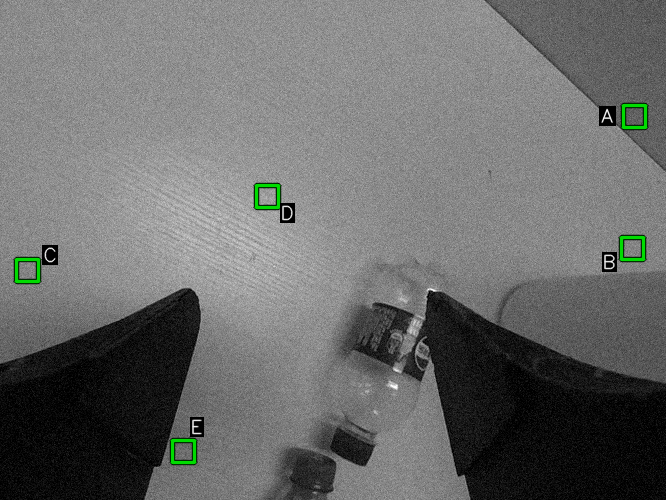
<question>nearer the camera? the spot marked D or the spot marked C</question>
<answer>the spot marked C</answer>
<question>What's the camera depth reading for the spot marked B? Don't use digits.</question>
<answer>fifty centimetres</answer>
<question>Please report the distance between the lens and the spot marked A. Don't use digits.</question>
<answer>forty-eight centimetres</answer>
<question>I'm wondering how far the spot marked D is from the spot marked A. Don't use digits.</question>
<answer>forty-six centimetres</answer>
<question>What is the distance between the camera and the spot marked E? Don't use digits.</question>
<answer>twenty-eight centimetres</answer>
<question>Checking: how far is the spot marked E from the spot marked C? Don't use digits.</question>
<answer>sixteen centimetres</answer>
